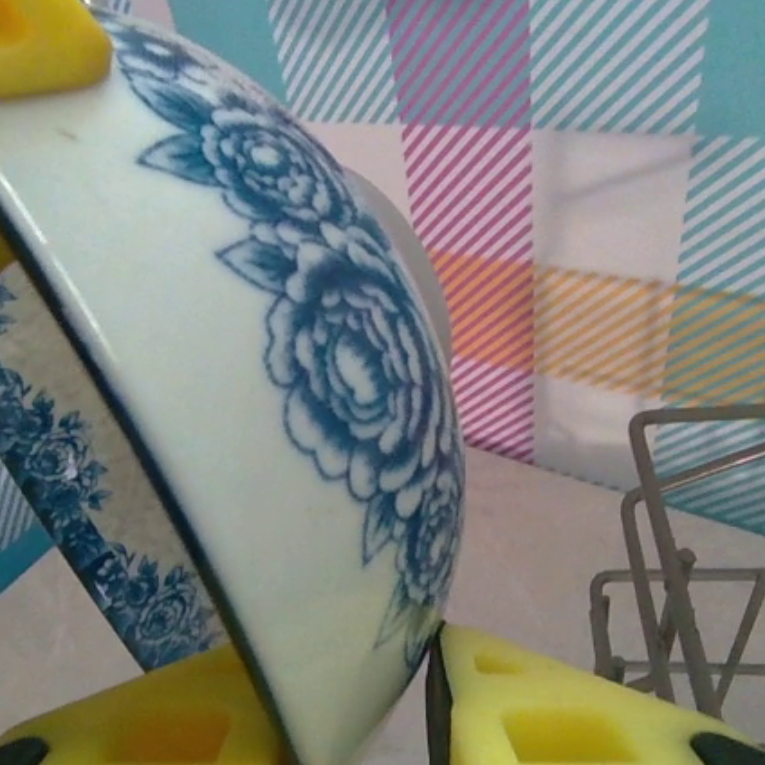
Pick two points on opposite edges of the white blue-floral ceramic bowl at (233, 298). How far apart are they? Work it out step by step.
True span ≈ 6.0 cm
Opposite edges: (107, 80), (421, 656)
Span in the image = sqrt((421 - 107)^2 + (656 - 80)^2) = 656 px
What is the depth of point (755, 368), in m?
0.416
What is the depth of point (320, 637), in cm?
5.6
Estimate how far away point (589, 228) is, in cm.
42.0
